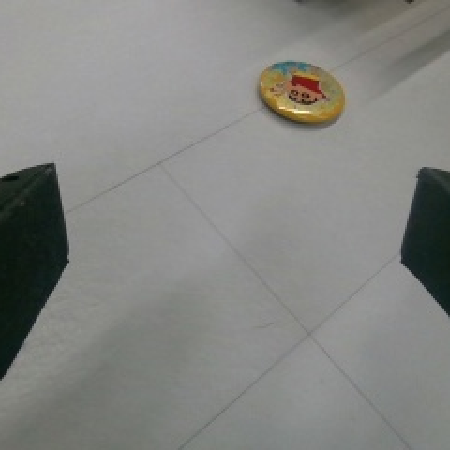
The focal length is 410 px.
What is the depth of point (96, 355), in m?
0.133
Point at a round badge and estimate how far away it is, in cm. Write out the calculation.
Pixel: (300, 89)
Opposite edges: (259, 86), (344, 98)
Size in pixels = √((344 − 259)² + (98 − 86)²) = 86 px
Actual size ≈ 4.3 cm
Distance from the camera = focal length × actual size ÷ size in pixels = 410 × 4.3 ÷ 86 = 20.5 cm
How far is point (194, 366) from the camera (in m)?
0.135
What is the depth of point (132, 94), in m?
0.196
